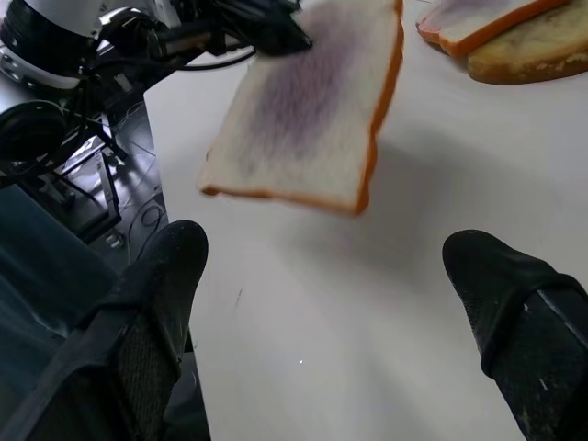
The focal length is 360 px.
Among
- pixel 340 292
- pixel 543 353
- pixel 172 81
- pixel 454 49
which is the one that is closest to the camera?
pixel 543 353

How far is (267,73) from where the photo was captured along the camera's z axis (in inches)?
9.91

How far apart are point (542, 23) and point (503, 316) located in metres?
0.332

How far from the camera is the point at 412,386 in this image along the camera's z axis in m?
0.181

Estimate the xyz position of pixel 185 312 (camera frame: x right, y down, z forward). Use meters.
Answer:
(-0.024, 0.021, 0.084)

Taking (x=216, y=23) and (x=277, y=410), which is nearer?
(x=277, y=410)

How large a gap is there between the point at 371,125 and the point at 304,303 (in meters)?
0.119

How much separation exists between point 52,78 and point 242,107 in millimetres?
166

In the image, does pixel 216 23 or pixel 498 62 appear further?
pixel 498 62

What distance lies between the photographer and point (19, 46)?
0.266 metres

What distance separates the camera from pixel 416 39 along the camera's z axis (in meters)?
0.393

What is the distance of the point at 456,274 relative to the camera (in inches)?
3.73

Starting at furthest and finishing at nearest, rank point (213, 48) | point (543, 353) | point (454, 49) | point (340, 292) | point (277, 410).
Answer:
point (454, 49) > point (213, 48) > point (340, 292) > point (277, 410) > point (543, 353)

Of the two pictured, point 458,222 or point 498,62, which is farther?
point 498,62

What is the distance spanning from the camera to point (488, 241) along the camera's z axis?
0.088 meters

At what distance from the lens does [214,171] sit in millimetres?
242

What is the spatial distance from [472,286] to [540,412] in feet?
0.095

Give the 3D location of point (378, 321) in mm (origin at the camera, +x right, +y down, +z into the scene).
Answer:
(51, 58, 208)

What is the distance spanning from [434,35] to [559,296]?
1.158 feet

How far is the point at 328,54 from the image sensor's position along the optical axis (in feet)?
0.768

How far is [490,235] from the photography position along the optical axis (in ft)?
0.302

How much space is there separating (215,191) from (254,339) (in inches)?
3.95

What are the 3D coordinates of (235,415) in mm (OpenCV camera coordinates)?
(-31, 113, 209)
